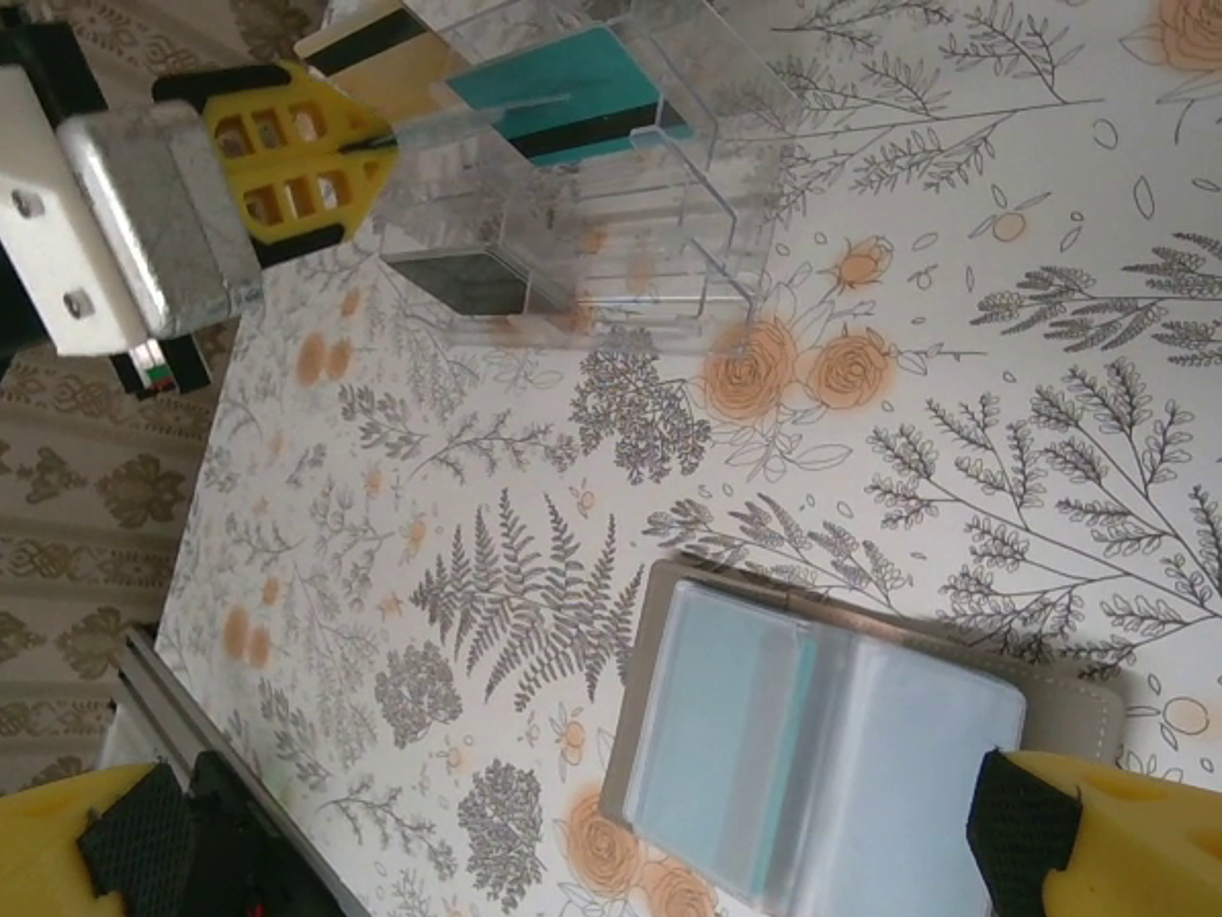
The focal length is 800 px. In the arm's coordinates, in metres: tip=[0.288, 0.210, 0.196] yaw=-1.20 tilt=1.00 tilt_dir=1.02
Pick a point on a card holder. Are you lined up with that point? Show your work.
Card holder: at (823, 768)
Where the gripper would land if it went straight down: (1029, 749)
Gap right in the image: about -0.058 m
Gap up in the image: about -0.004 m
Image right, in the arm's axes = (cos(yaw), sin(yaw)) = (cos(-1.20), sin(-1.20)) = (0.362, -0.932)
Image up, in the arm's axes = (-sin(yaw), cos(yaw)) = (0.932, 0.362)
Move = gap right * image right + gap up * image up = -0.058 * (0.362, -0.932) + (-0.004) * (0.932, 0.362) = (-0.025, 0.053) m
Goal = tip + move = (0.288, 0.210) + (-0.025, 0.053) = (0.263, 0.263) m
Distance to move = sqrt((-0.025)^2 + 0.053^2) = 0.059 m
Lined up (within 0.02 m)? 0.059 >= 0.02, so no
